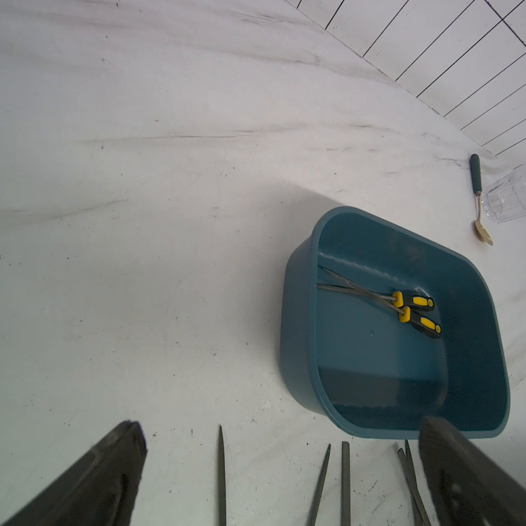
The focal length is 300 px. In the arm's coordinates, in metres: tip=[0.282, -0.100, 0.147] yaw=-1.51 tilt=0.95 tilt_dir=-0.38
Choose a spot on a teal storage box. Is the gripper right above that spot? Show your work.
Teal storage box: pixel (365, 371)
Where the gripper would land: (170, 404)
Error right in the picture ≈ 0.183 m
Error up in the picture ≈ 0.022 m
Picture right, in the arm's axes = (cos(yaw), sin(yaw)) = (cos(-1.51), sin(-1.51)) = (0.061, -0.998)
Picture up, in the arm's axes = (-sin(yaw), cos(yaw)) = (0.998, 0.061)
Move = error right · picture right + error up · picture up = 0.183 · (0.061, -0.998) + 0.022 · (0.998, 0.061) = (0.033, -0.181) m
Target = tip + move = (0.282, -0.100) + (0.033, -0.181) = (0.315, -0.281) m
Length of the move = √(0.033² + (-0.181)²) = 0.184 m
Lined up (within 0.02 m)? 0.184 ≥ 0.02, so no
